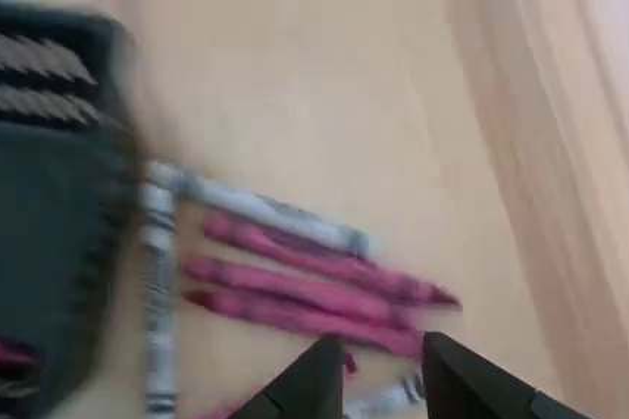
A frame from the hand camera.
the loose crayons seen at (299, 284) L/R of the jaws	left
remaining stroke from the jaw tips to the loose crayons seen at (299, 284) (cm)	5.2
